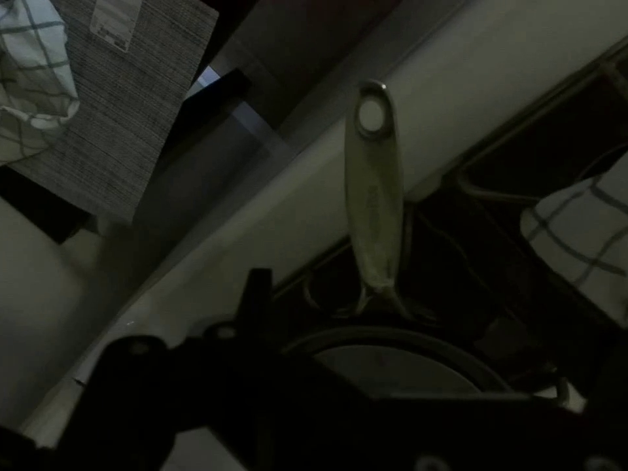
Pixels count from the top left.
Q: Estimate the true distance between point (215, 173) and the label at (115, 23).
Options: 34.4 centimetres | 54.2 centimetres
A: 54.2 centimetres
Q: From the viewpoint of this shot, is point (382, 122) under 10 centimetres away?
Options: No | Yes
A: No
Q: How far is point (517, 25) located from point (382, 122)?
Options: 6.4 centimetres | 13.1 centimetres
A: 13.1 centimetres
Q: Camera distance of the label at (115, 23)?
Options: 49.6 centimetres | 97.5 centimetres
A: 49.6 centimetres
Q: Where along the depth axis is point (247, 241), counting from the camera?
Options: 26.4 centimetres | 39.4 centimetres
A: 39.4 centimetres
